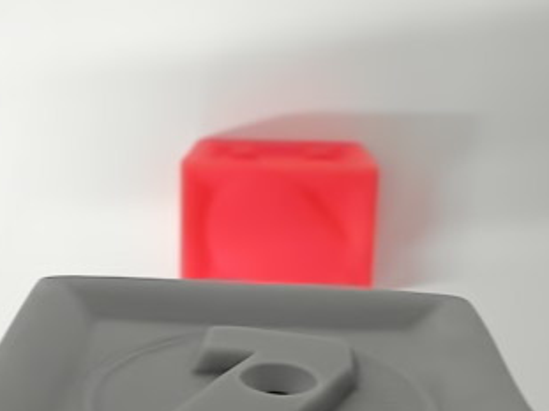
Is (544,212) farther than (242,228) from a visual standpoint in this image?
Yes

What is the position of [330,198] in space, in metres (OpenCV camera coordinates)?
(0.015, -0.002, 0.246)

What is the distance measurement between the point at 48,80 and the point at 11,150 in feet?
0.086

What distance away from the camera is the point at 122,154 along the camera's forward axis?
11.60 inches

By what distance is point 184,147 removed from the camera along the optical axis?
0.294 meters

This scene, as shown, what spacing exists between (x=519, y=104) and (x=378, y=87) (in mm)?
45

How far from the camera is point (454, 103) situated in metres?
0.291

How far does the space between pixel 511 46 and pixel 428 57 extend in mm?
26

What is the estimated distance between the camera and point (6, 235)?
30.0cm

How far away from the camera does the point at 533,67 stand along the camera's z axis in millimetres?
289

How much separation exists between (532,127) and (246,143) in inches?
3.62

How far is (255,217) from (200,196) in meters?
0.016

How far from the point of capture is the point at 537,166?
0.294 metres

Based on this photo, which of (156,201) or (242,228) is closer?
(242,228)

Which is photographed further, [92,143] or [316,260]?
[92,143]

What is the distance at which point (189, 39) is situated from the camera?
11.34 inches

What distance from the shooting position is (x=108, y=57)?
28.9cm

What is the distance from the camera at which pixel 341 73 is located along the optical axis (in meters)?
0.289

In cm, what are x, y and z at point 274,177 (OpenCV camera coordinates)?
(0.0, -0.8, 24.4)

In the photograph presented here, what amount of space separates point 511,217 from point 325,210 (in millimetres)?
82

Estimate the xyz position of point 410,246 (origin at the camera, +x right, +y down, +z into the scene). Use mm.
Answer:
(46, 14, 299)
